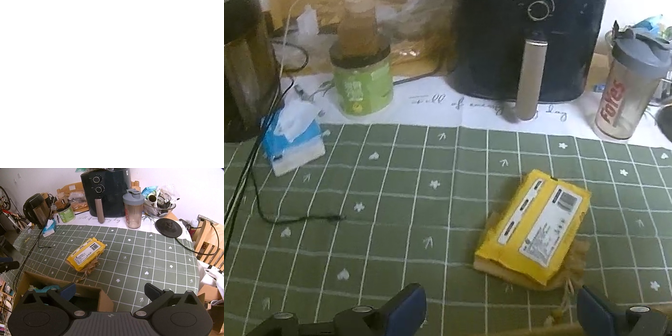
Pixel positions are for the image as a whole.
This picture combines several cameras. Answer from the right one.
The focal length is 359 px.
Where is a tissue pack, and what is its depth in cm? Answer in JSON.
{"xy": [293, 143], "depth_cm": 45.2}
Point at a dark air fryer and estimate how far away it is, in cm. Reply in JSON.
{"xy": [534, 18], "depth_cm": 46.8}
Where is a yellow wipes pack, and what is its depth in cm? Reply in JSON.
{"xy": [532, 225], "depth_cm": 41.2}
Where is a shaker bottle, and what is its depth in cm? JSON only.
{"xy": [630, 91], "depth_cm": 49.8}
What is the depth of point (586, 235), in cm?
46.5
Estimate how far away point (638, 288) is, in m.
0.42
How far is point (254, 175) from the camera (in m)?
0.45
